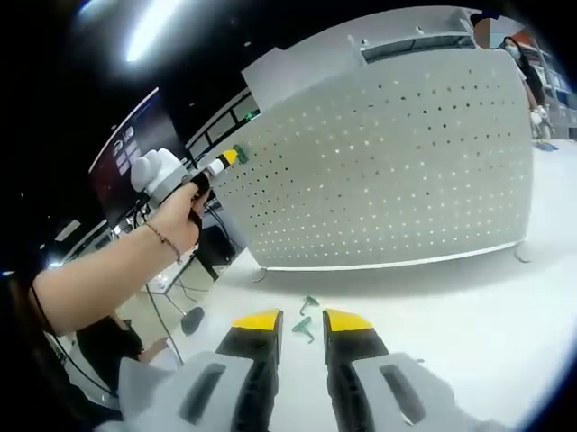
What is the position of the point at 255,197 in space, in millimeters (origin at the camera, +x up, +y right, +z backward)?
(53, -100, -418)

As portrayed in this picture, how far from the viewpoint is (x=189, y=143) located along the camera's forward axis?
4315mm

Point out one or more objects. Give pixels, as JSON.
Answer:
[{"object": "white table", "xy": [469, 297]}]

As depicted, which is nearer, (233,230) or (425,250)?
(425,250)

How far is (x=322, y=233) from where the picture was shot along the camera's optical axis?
0.40 meters

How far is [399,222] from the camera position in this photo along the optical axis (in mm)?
307

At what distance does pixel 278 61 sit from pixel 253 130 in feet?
9.40

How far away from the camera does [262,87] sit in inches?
94.38

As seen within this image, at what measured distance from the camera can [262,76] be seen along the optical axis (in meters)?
2.29

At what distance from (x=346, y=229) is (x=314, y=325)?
0.643 feet

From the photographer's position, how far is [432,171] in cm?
23.5

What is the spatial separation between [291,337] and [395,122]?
1.329ft

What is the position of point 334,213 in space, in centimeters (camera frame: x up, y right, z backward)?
(1.4, 6.4, -35.6)

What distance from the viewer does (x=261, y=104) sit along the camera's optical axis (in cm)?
256.3

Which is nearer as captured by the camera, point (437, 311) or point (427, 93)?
point (427, 93)

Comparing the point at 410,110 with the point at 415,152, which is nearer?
the point at 410,110

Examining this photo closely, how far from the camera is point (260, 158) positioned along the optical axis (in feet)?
1.17

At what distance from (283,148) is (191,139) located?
5.31m
